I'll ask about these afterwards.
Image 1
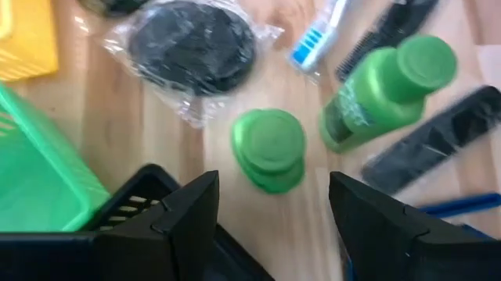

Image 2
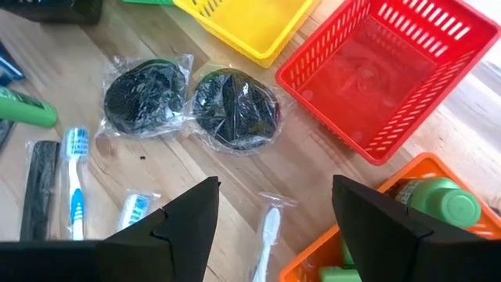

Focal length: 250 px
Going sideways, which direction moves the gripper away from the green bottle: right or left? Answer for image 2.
right
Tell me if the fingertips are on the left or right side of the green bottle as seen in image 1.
left
